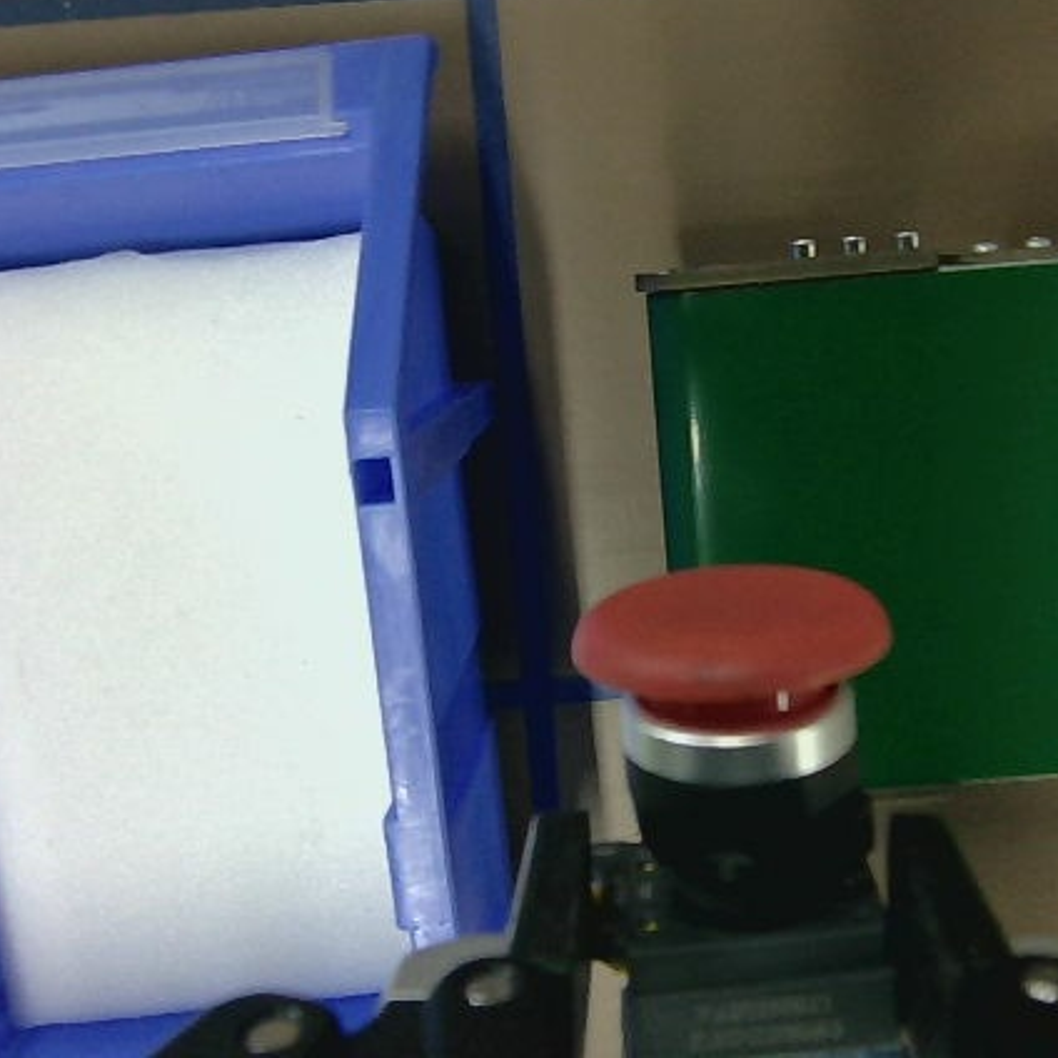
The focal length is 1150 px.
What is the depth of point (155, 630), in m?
0.387
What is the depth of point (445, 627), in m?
0.313
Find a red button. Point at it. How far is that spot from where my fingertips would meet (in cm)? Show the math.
Where the fingertips would meet: at (754, 877), depth ≈ 16.0 cm
Red button: at (722, 647), depth ≈ 15.2 cm
Ahead = object depth − fingertip depth = 15.2 − 16.0 = -0.8 cm
Right of the fingertips ≈ -0.5 cm
Down from the fingertips ≈ -3.3 cm
Straight-line distance = √(ahead² + right² + down²) = √((-0.8)² + (-0.5)² + (-3.3)²) = 3.4 cm
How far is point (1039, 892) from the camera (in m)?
0.423
